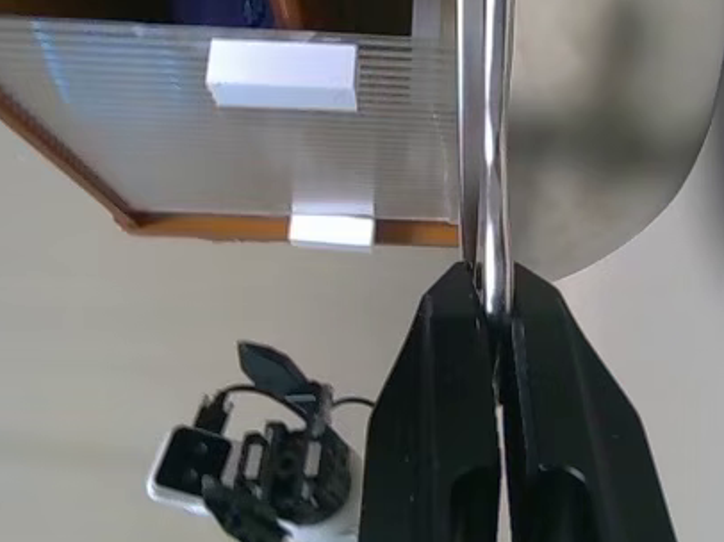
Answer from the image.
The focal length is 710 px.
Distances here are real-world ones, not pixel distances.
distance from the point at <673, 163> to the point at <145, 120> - 299 millimetres.
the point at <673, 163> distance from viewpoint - 137 millimetres.
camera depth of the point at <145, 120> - 373 millimetres.
